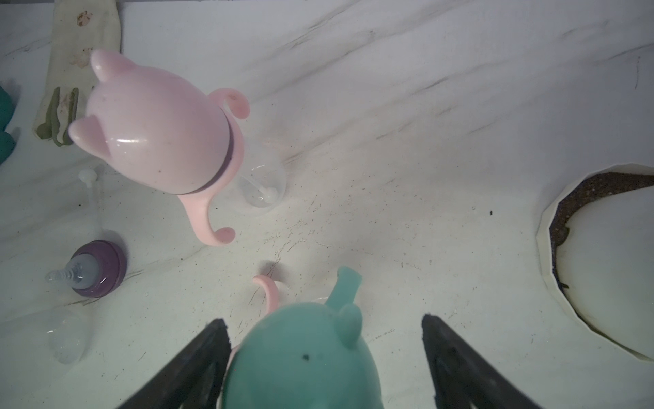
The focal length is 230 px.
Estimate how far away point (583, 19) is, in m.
0.266
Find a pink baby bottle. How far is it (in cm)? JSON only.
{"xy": [162, 131], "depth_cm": 11.9}
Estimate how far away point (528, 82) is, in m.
0.264
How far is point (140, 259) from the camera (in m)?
0.303
